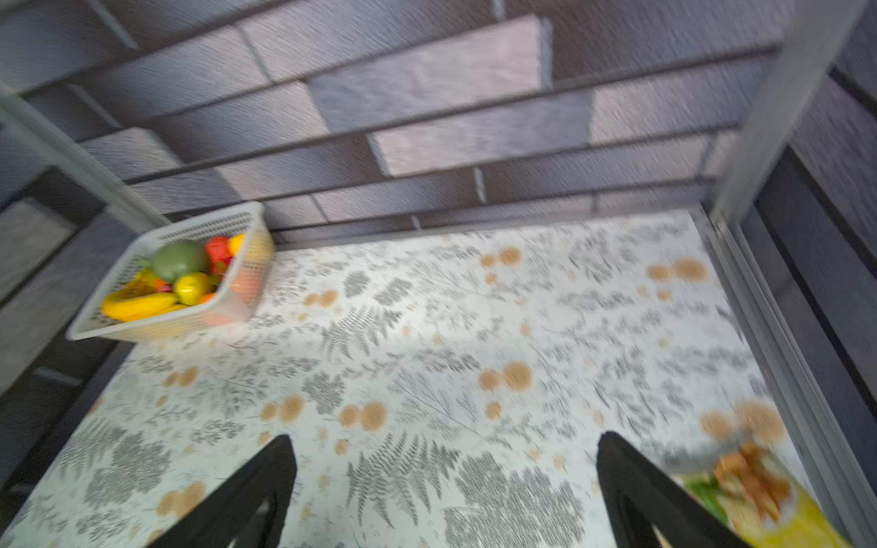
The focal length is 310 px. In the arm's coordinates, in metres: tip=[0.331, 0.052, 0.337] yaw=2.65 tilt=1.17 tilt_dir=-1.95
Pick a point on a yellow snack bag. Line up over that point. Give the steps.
Yellow snack bag: pixel (759, 503)
Where the gripper would land: (518, 522)
Offset right in the image ≈ 0.214 m
Offset up in the image ≈ 0.009 m
Image right, in the arm's axes = (cos(yaw), sin(yaw)) = (cos(2.65), sin(2.65)) = (-0.882, 0.472)
Image up, in the arm's axes = (-sin(yaw), cos(yaw)) = (-0.472, -0.882)
Move = offset right × image right + offset up × image up = 0.214 × (-0.882, 0.472) + 0.009 × (-0.472, -0.882) = (-0.193, 0.093) m
Goal = tip + move = (0.331, 0.052) + (-0.193, 0.093) = (0.138, 0.145) m
Length of the move = √((-0.193)² + 0.093²) = 0.214 m
Lined up to begin with (within 0.02 m)? 0.214 ≥ 0.02, so no
